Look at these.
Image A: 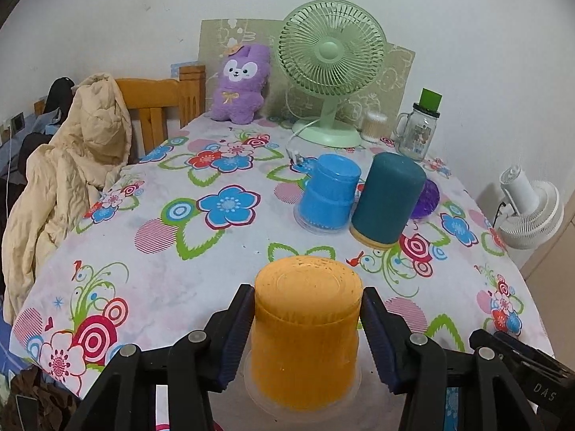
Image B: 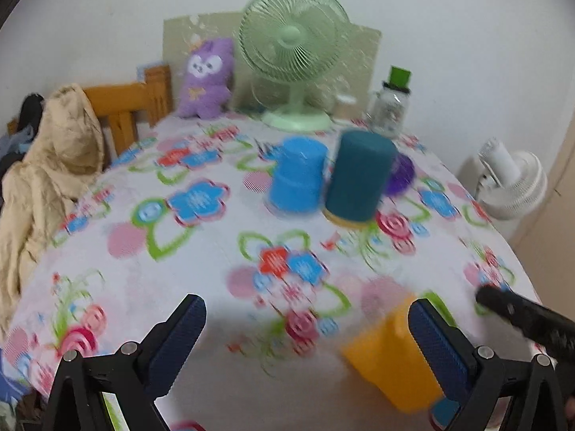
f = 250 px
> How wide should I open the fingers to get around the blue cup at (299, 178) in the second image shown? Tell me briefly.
About 5.8 centimetres.
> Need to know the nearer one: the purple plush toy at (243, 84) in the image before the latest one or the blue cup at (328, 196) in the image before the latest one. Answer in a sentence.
That would be the blue cup.
